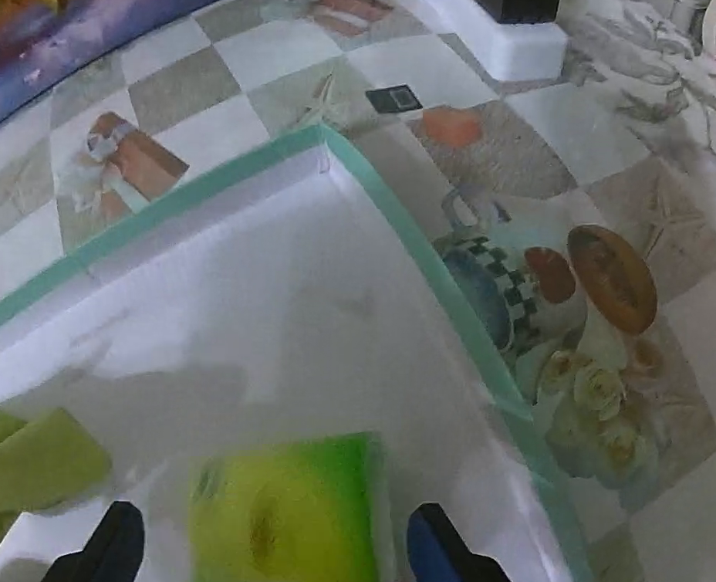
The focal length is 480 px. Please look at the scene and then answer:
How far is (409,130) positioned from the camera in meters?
0.230

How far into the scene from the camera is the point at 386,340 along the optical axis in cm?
18.1

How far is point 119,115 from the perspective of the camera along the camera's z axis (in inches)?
10.25

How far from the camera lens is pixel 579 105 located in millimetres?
239

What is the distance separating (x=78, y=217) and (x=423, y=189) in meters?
0.182

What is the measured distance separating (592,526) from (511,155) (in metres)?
0.169

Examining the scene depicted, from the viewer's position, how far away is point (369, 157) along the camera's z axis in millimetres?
222

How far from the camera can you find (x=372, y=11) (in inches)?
11.09

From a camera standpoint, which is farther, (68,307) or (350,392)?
(68,307)

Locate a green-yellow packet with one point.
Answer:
(286, 518)

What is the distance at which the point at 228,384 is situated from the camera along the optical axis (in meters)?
0.177

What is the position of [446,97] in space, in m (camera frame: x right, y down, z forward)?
(0.051, -0.106, 0.241)

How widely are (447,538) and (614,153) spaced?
21.8 centimetres

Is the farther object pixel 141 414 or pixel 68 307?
pixel 68 307

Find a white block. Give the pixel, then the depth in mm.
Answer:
(522, 51), 233 mm

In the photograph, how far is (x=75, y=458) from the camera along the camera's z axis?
0.161 m

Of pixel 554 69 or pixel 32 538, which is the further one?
pixel 554 69

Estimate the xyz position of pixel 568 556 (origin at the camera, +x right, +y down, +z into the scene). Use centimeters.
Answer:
(7.4, 8.1, 12.7)

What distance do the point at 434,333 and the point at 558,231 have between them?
7.9 cm
